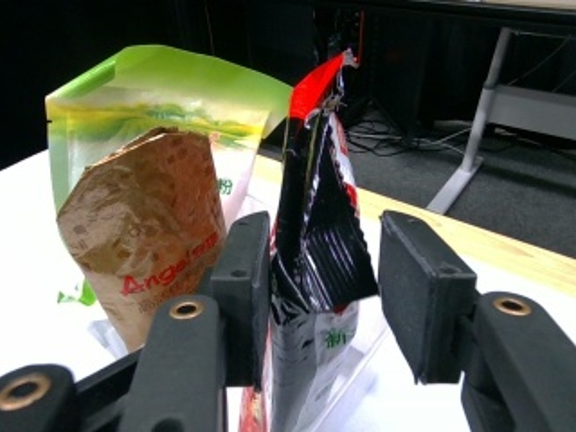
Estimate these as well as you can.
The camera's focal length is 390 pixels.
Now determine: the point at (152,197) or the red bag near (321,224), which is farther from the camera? The point at (152,197)
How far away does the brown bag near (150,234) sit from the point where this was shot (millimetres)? 206 millimetres
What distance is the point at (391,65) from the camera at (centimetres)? 183.3 centimetres
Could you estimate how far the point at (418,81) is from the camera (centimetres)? 166.3 centimetres
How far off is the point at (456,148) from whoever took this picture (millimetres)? 1840 millimetres
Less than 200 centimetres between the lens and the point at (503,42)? Yes
